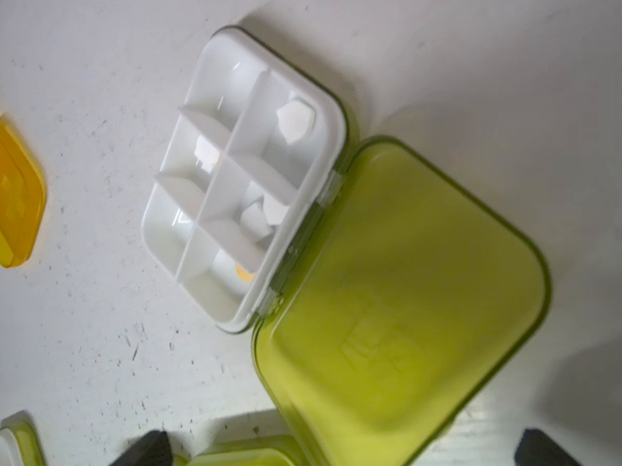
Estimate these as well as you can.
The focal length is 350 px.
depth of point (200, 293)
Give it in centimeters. 15.9 cm
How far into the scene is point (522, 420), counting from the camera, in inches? 4.0 in
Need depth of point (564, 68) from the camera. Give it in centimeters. 9.0 cm
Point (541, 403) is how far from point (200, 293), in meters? 0.134 m
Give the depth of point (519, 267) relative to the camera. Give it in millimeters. 97 mm
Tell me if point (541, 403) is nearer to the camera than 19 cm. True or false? true
